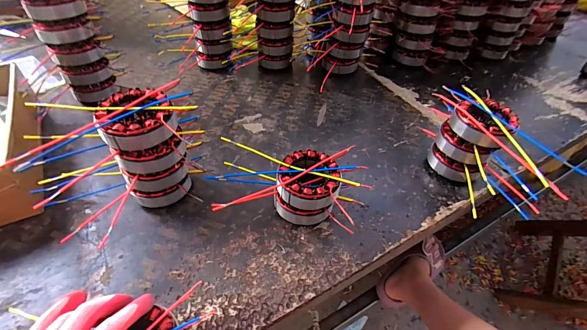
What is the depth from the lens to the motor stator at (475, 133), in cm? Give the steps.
Opposite edges: (448, 123), (519, 123)
Real size across the view ~ 10.6 cm
Size in the image = 519 - 448 = 71 px
Focal length ~ 290 px
Depth = focal length * real size / size in the image = 290 * 10.6 / 71 = 43.3 cm
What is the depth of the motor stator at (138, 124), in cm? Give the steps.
Opposite edges: (93, 119), (178, 119)
Real size across the view ~ 10.3 cm
Size in the image = 178 - 93 = 85 px
Depth = focal length * real size / size in the image = 290 * 10.3 / 85 = 35.1 cm
